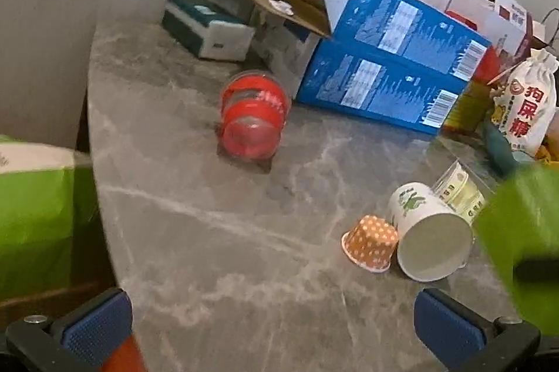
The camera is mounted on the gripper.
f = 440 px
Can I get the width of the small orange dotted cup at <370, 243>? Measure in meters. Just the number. 0.043
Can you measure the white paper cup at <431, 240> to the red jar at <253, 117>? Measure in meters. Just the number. 0.195
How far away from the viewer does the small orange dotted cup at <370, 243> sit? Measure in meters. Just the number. 0.355
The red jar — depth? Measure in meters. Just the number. 0.404
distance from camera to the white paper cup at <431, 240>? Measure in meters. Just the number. 0.360
